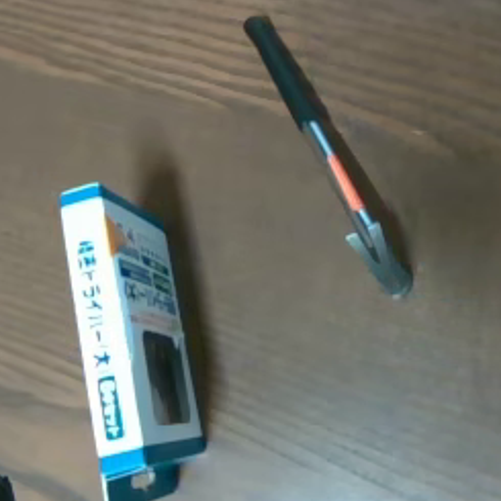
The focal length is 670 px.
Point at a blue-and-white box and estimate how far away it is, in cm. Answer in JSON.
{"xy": [148, 432], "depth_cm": 29.2}
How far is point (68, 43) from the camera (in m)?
0.419
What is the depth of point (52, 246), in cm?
39.4
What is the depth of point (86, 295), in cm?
30.1
